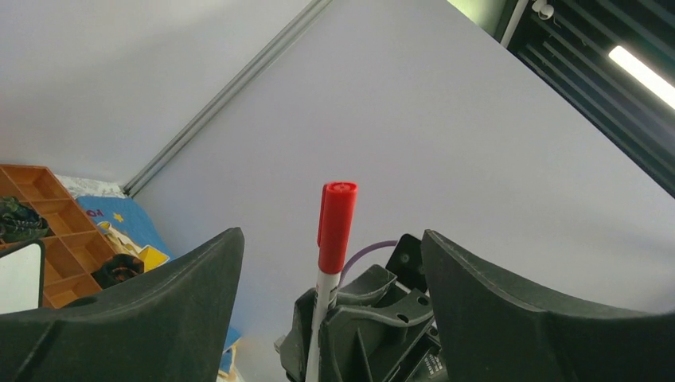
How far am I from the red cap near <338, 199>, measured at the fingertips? The gap is 3.4 cm.
